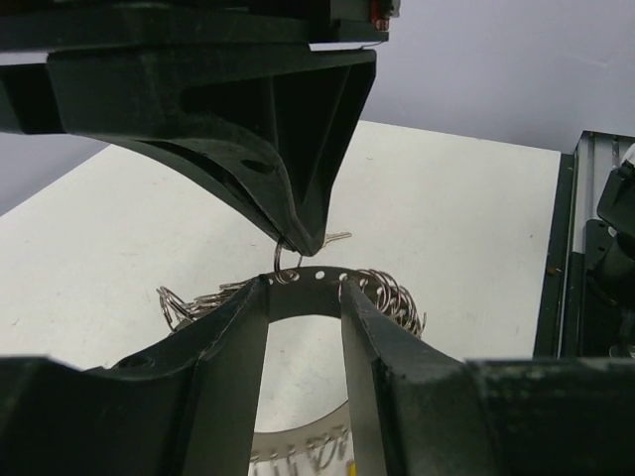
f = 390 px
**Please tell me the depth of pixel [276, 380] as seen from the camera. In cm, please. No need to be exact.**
Roughly 35 centimetres.

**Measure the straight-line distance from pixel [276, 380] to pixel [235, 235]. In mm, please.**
They're about 203 millimetres apart.

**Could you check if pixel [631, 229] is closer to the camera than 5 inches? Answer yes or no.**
No.

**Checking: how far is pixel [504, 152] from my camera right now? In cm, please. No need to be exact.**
Depth: 56 centimetres.

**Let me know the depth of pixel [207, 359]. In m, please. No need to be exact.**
0.08 metres, roughly.

